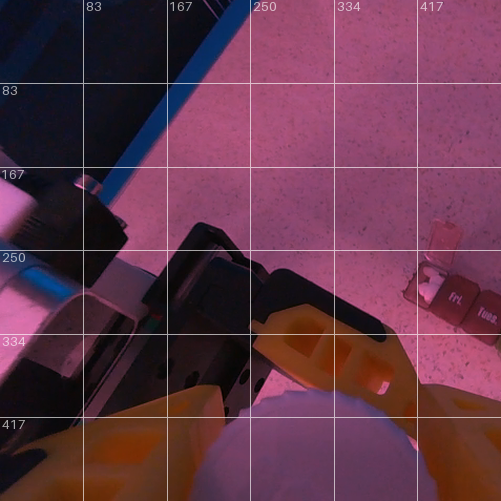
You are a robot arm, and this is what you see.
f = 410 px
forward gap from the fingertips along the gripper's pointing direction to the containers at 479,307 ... 20.8 centimeters
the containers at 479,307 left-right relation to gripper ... right
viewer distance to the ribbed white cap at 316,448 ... 6.5 centimeters
